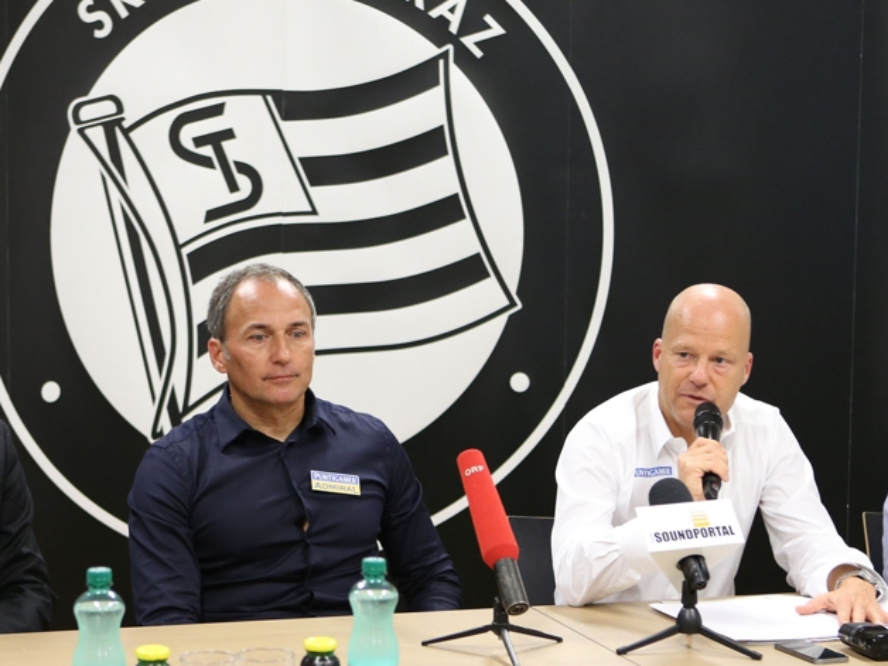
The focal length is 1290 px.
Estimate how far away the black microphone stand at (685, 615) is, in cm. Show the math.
Edge pixels: (616, 652), (760, 652)
Actual size ≈ 25.3 cm
Size in pixels = 760 - 616 = 144 px
Distance = focal length × actual size / size in pixels = 1290 × 25.3 / 144 = 226.6 cm
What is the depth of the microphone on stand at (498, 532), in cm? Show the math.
Edge pixels: (466, 450), (521, 614)
Actual size ≈ 28.4 cm
Size in pixels = √((521 - 466)² + (614 - 450)²) = 173 px
Distance = focal length × actual size / size in pixels = 1290 × 28.4 / 173 = 211.8 cm
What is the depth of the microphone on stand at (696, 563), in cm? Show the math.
Edge pixels: (657, 480), (705, 586)
Actual size ≈ 20.3 cm
Size in pixels = √((705 - 657)² + (586 - 480)²) = 116 px
Distance = focal length × actual size / size in pixels = 1290 × 20.3 / 116 = 225.8 cm
